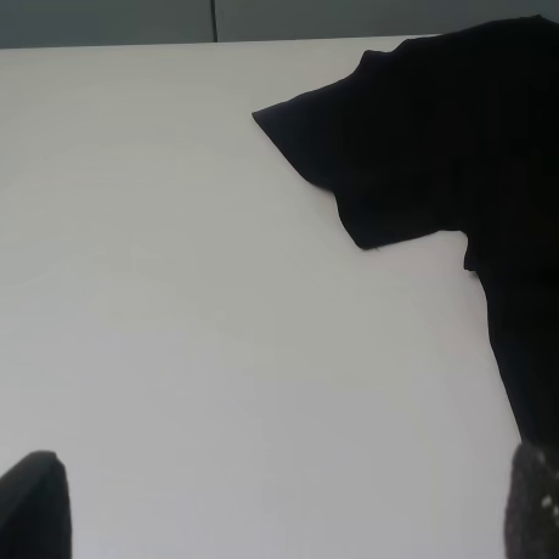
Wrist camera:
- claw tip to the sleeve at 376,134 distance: 44 centimeters.
